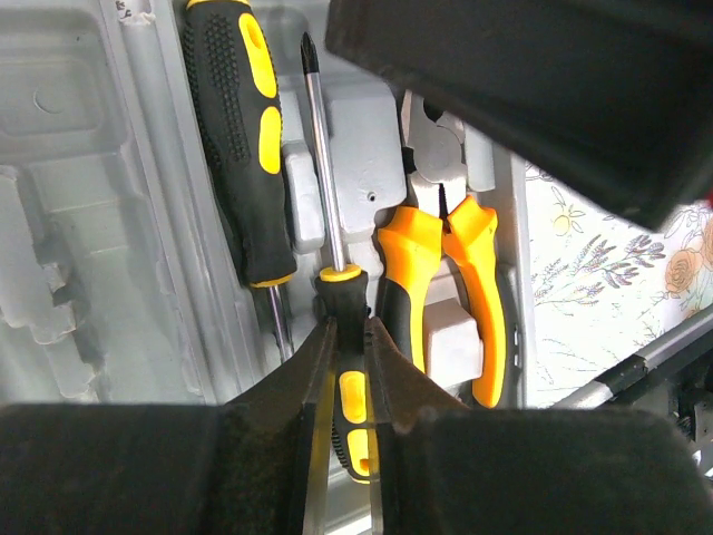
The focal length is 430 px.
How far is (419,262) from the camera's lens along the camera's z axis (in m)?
0.15

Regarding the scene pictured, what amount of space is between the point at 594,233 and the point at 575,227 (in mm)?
14

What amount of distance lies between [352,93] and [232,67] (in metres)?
0.04

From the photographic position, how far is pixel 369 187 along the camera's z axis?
0.15m

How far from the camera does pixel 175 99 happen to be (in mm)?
114

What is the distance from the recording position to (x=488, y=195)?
0.560 ft

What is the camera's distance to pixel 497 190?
0.17 m

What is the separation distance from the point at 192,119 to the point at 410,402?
93 millimetres

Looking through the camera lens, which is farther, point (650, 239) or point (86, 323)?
point (650, 239)

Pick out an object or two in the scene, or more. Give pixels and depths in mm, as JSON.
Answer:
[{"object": "larger screwdriver", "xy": [247, 145], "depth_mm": 119}, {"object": "open grey case", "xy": [78, 223], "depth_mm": 125}, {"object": "slim screwdriver", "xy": [323, 167], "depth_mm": 135}, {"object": "pliers", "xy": [474, 261], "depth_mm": 163}]

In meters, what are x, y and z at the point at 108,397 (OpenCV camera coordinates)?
(-0.077, 0.038, 0.132)

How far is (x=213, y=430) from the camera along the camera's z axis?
3.4cm

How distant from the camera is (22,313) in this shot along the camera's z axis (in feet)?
0.40

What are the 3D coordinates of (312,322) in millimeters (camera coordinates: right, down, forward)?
(-16, 17, 145)

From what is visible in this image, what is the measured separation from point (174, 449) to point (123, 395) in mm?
122

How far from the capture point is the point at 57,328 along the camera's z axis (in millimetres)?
124

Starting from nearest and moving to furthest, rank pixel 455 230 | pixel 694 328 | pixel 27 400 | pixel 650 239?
pixel 27 400 < pixel 455 230 < pixel 650 239 < pixel 694 328

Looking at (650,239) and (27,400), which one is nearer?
(27,400)
